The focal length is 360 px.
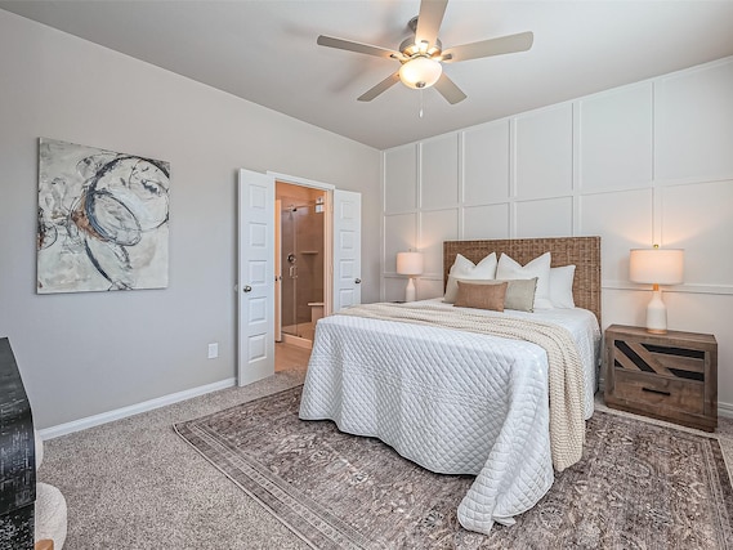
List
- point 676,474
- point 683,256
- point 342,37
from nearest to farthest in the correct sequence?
point 676,474, point 342,37, point 683,256

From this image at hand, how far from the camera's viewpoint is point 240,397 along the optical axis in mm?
3020

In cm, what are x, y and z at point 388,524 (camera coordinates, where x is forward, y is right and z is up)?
(159, 9, -110)

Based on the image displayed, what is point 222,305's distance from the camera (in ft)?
10.5

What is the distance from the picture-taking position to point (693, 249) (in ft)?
9.64

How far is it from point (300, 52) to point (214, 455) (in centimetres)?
274

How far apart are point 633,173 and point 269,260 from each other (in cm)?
329

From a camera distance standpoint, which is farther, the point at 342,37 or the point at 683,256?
the point at 683,256

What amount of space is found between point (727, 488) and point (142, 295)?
3.74 m

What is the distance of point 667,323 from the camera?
3035mm

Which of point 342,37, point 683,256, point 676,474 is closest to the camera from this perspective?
point 676,474

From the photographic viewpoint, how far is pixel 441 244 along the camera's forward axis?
4.37m

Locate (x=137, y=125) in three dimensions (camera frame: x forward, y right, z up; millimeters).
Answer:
(2630, -1734, 1128)

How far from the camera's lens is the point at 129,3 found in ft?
6.73

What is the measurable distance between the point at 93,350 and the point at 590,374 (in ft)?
12.0

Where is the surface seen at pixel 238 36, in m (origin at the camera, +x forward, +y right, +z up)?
(2.38, -0.86, 1.60)

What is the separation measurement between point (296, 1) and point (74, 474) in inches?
115

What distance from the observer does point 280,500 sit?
1722 millimetres

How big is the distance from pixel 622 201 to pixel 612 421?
182 cm

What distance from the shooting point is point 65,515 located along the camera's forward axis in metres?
0.94

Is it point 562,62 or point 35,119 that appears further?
point 562,62

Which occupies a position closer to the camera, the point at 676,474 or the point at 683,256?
the point at 676,474

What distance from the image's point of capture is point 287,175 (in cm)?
370
